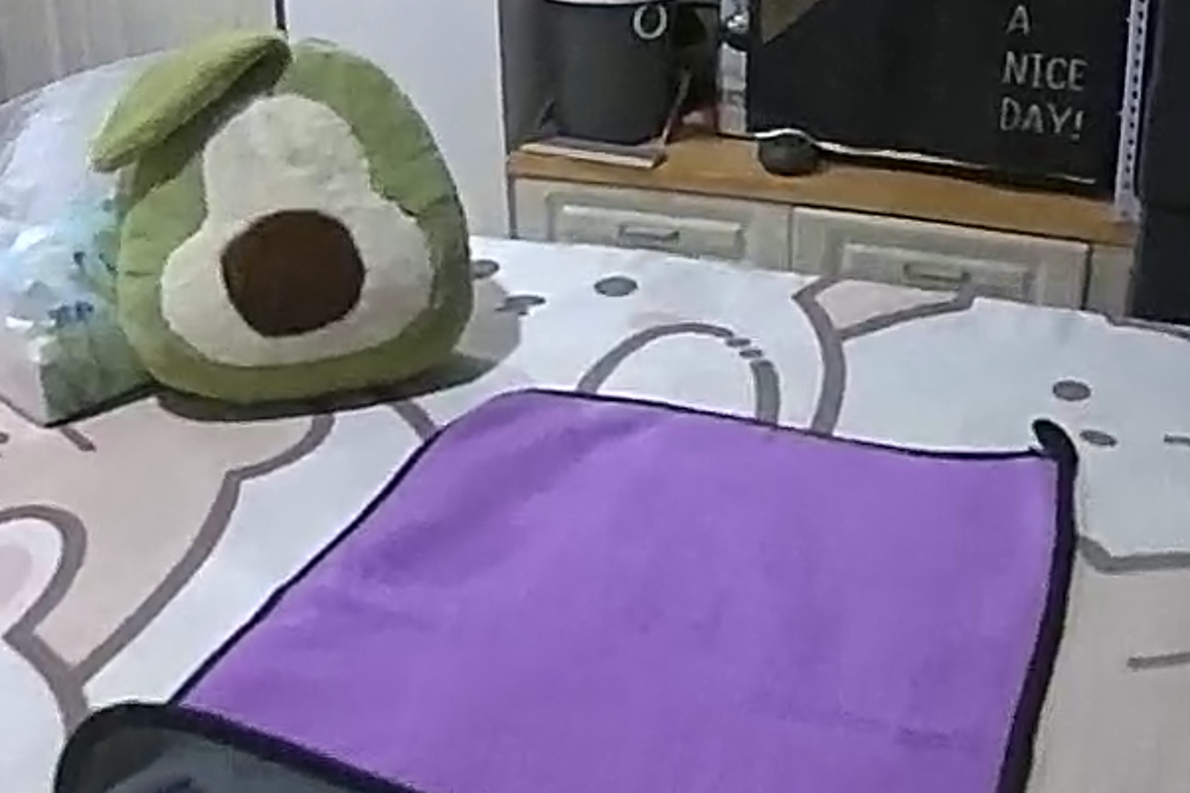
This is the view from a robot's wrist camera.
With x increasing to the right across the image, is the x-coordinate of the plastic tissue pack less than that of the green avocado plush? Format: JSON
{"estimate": "yes"}
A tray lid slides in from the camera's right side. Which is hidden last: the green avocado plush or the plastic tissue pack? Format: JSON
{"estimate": "the plastic tissue pack"}
